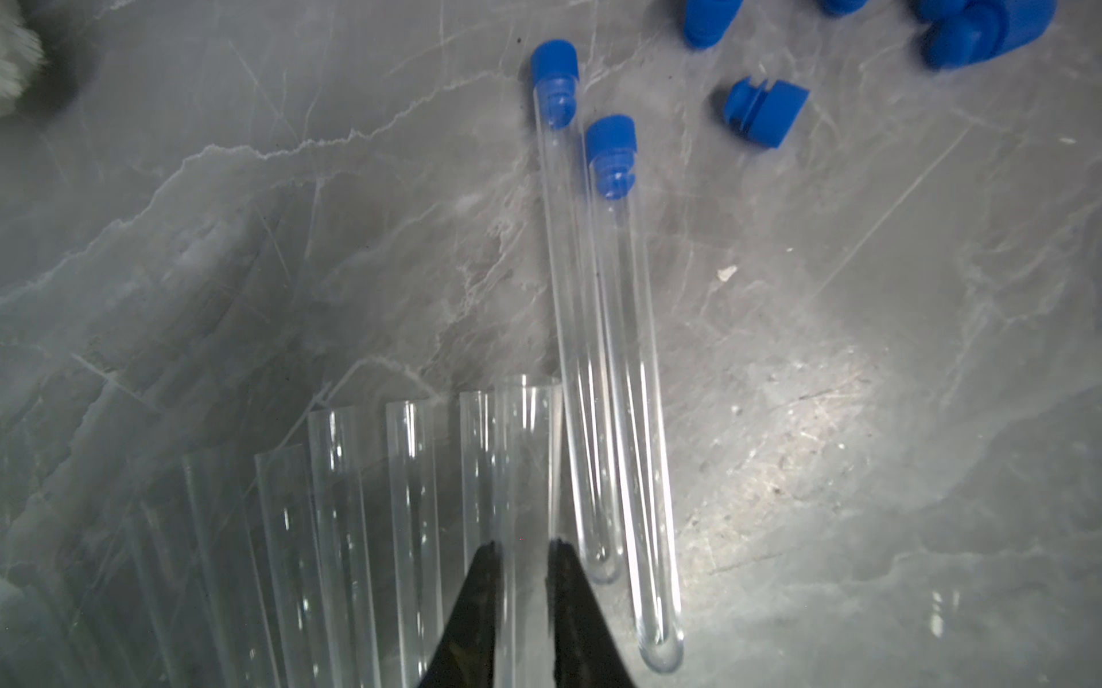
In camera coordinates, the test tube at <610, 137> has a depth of 11.8 cm.
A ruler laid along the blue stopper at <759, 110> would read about 2.0 cm.
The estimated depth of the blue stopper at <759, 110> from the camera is 11.3 cm.
